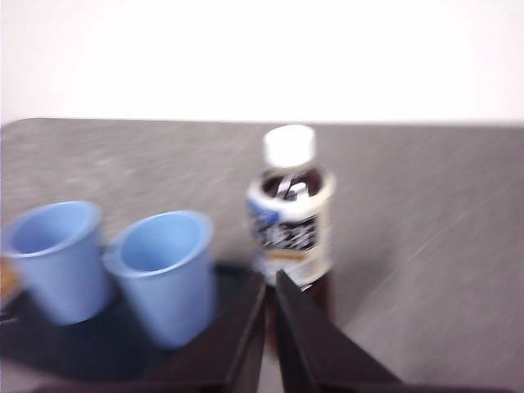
The overall length of the cups works out to 5 inches.
The dark bottle appears at a camera distance of 10 inches.
